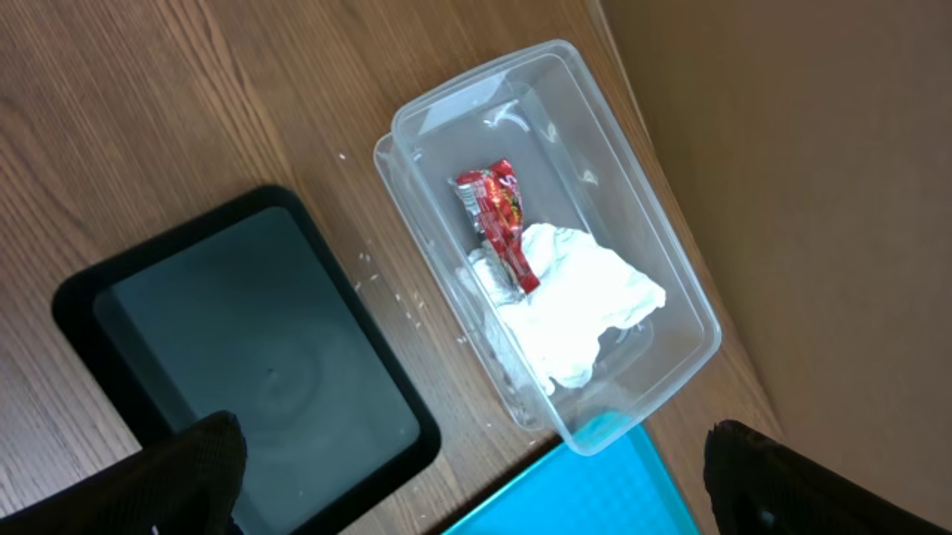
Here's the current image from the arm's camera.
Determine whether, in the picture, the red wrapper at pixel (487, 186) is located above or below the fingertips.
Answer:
Above.
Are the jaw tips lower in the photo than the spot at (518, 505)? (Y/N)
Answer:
N.
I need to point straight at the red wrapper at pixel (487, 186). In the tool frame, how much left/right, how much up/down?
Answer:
Right 0.8 centimeters; down 6.4 centimeters.
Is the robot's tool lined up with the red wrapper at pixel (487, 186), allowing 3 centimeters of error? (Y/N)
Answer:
N.
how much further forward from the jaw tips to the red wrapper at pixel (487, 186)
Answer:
Approx. 38.7 centimeters.
